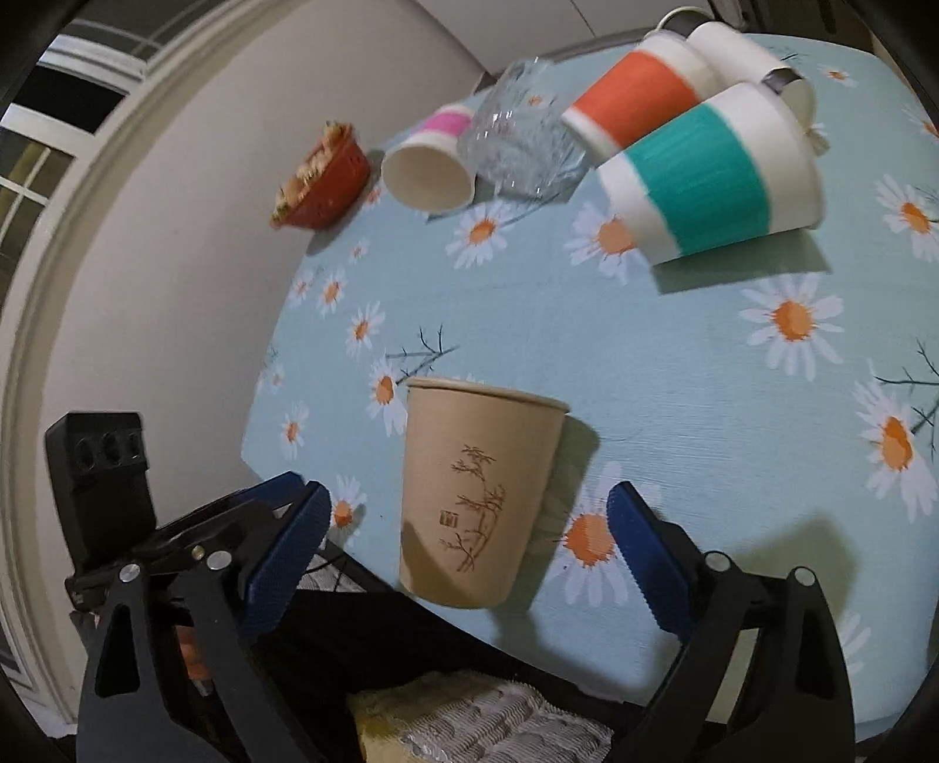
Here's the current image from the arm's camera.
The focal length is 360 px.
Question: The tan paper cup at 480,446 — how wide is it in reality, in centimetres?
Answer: roughly 5cm

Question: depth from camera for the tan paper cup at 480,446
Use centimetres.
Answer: roughly 12cm

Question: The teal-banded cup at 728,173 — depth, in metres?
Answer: roughly 0.09m

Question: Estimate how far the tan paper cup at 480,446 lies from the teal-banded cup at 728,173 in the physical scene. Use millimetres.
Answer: roughly 139mm

